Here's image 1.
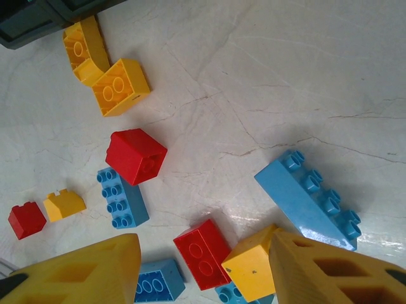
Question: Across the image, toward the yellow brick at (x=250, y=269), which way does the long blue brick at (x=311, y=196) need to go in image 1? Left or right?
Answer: Left.

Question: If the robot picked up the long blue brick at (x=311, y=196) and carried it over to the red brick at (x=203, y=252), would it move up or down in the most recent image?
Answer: Down.

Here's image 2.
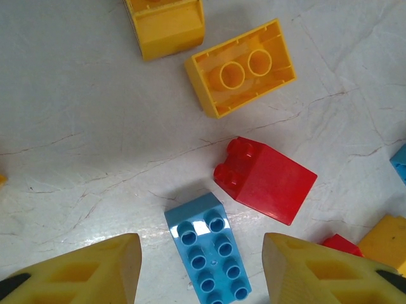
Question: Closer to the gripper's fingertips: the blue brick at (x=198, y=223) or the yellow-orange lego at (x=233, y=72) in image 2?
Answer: The blue brick.

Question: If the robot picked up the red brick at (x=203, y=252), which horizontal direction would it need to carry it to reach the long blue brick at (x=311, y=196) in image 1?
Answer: Right.

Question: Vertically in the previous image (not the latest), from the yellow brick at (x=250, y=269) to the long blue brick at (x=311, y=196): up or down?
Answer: Up.

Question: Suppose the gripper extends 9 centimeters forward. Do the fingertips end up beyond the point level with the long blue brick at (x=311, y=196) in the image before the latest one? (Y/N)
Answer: Y.

